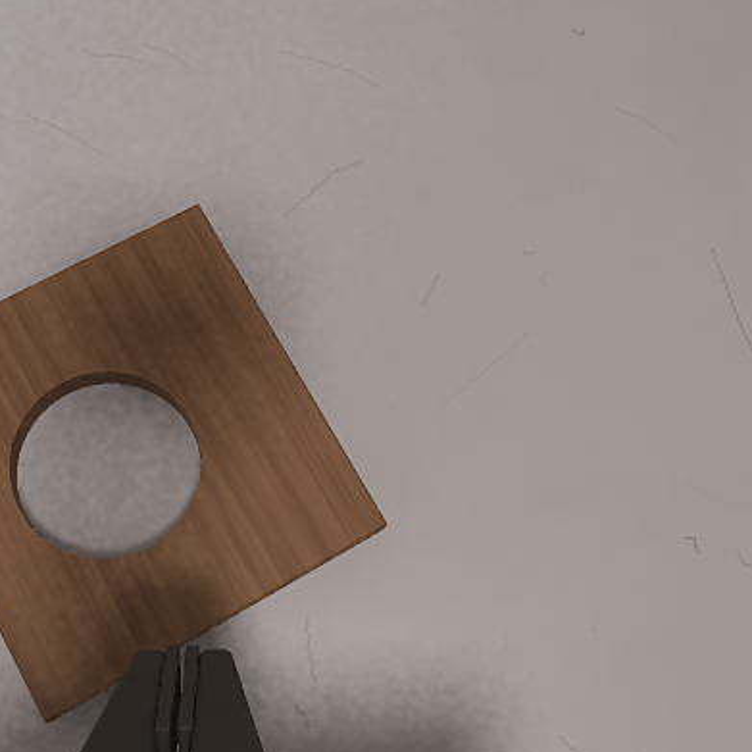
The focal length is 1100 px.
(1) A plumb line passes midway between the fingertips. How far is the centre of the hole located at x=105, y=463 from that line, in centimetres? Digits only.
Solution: 4.1
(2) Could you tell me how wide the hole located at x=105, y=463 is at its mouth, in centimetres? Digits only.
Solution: 3.5
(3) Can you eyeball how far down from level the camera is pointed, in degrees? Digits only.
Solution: 72
